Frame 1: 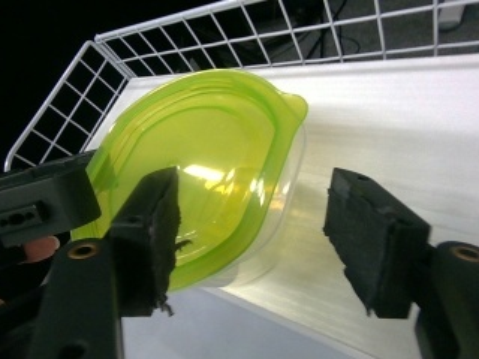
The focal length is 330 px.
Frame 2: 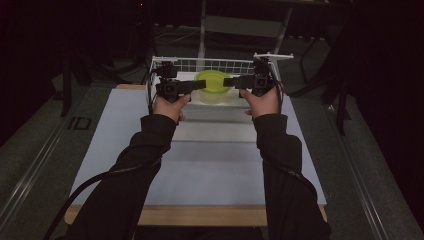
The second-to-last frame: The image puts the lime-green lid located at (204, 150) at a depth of 0.149 meters.
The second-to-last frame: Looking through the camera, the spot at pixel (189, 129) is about 0.156 meters away.
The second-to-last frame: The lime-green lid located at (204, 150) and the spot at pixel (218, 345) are 0.284 meters apart.
